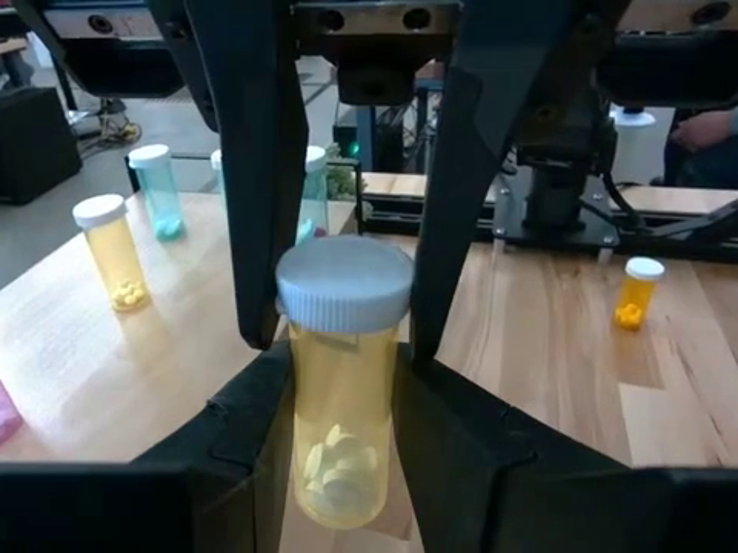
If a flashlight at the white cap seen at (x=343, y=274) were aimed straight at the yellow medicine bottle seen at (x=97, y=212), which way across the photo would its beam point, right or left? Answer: Left.
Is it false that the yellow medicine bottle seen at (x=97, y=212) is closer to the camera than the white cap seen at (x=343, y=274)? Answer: Yes.
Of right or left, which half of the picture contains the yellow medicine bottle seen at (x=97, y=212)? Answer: Left.
